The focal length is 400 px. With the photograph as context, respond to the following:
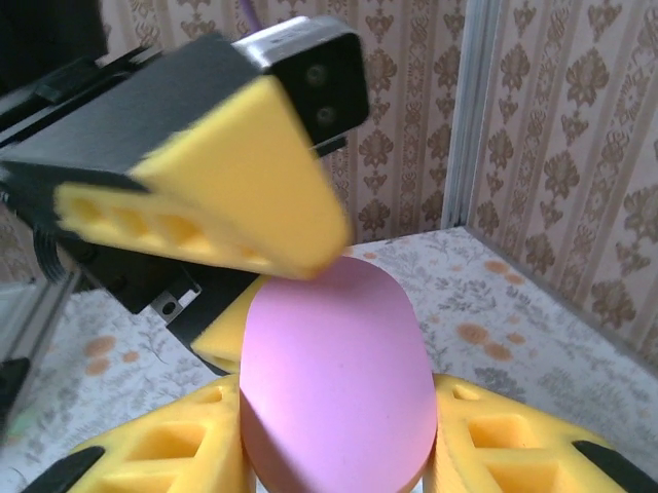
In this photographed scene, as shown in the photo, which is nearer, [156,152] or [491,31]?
[156,152]

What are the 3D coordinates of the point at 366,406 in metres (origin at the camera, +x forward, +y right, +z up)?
(0.077, 0.007, -0.031)

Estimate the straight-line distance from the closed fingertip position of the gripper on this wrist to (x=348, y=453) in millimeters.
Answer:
21

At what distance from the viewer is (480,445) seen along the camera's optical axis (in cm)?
7.2

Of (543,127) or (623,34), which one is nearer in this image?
(623,34)

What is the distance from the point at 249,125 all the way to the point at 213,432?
56 mm

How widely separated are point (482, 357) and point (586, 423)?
12.3 centimetres

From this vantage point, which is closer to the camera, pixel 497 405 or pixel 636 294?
pixel 497 405

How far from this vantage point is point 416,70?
704 millimetres

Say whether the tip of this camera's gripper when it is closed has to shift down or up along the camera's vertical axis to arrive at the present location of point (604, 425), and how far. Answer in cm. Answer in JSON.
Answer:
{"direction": "down", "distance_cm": 15.0}

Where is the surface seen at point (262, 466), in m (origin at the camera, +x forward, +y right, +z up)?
(0.072, -0.013, -0.040)

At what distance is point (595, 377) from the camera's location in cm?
46.4

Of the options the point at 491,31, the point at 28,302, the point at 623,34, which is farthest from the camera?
the point at 491,31

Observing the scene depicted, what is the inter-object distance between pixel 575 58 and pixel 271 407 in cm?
65.1

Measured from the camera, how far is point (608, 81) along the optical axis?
1.659ft

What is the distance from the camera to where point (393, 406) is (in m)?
0.078

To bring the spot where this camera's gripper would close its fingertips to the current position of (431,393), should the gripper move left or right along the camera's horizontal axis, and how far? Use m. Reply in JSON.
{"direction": "right", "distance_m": 0.019}

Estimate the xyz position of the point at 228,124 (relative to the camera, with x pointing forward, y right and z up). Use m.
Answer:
(0.075, -0.019, 0.023)

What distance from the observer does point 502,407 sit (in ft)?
0.243

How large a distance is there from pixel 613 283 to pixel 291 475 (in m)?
0.611

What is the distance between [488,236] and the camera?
79.0 cm

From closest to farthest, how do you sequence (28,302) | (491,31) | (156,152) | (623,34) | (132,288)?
(156,152) → (132,288) → (623,34) → (28,302) → (491,31)

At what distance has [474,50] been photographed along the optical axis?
2.280ft

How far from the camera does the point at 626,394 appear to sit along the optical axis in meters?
0.442

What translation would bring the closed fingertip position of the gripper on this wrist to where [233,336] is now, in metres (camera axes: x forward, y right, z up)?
(0.042, -0.034, 0.005)

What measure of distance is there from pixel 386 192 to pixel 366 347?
0.739 meters

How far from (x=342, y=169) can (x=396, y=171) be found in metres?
0.109
